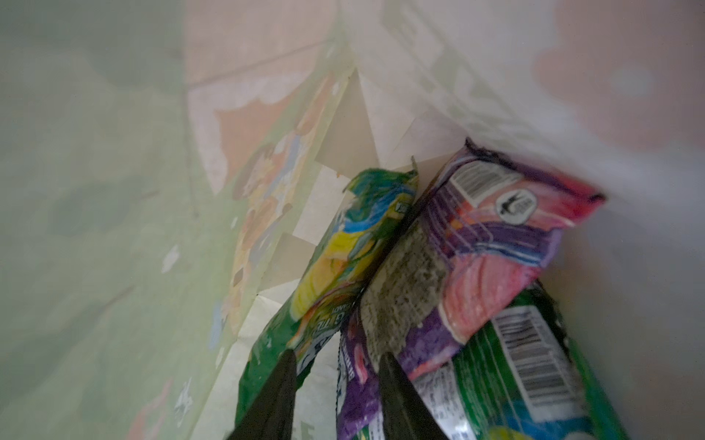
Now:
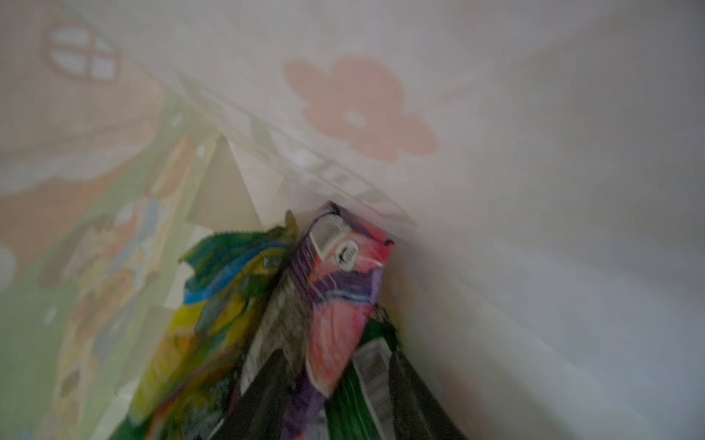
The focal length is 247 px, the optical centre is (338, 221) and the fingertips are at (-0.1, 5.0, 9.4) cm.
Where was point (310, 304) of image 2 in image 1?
[449, 251]
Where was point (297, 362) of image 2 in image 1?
[423, 304]
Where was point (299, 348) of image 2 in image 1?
[422, 290]
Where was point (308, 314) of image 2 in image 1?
[442, 260]
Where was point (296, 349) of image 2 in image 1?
[417, 291]
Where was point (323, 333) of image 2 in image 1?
[467, 283]
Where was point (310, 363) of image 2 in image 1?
[445, 309]
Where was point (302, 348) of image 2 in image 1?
[429, 292]
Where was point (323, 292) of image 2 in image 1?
[471, 242]
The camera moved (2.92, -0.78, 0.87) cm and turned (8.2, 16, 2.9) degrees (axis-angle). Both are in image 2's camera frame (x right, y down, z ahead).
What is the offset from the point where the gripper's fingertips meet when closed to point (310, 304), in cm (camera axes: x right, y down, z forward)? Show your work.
Match in image 1: (449, 251)
Lens distortion: small
Corrected for the turn = (449, 251) rotated by (-8.2, -16, -2.9) degrees = (377, 280)
Shift in x = 377 - 310 = 67 px
Pixels from centre = 377 - 338 = 39 px
Depth = (focal length * move right - pixels from centre * move ahead) / shift = (247 * 2.92 - 39 * 0.87) / 67 = (721.24 - 33.93) / 67 = 687.31 / 67 = 10.3 cm
Right of the camera ~ -1.1 cm
Down from the camera ~ 3.2 cm
From the fingertips = (right, down, depth) - fingertips = (-1.1, 3.2, 10.3) - (-0.1, 5.0, 9.4) = (-1.0, -1.8, 0.9) cm
Would the fingertips close on that exact spot? no
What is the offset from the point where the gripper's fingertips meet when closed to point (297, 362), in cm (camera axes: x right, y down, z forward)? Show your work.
Match in image 1: (423, 304)
Lens distortion: small
Corrected for the turn = (423, 304) rotated by (-8.2, -16, -2.9) degrees = (358, 337)
Shift in x = 358 - 297 = 61 px
Pixels from centre = 358 - 338 = 20 px
Depth = (focal length * move right - pixels from centre * move ahead) / shift = (247 * 2.92 - 20 * 0.87) / 61 = (721.24 - 17.4) / 61 = 703.84 / 61 = 11.5 cm
Right of the camera ~ -1.9 cm
Down from the camera ~ 6.2 cm
From the fingertips = (right, down, depth) - fingertips = (-1.9, 6.2, 11.5) - (-0.1, 5.0, 9.4) = (-1.8, 1.2, 2.1) cm
Would the fingertips close on that exact spot? no
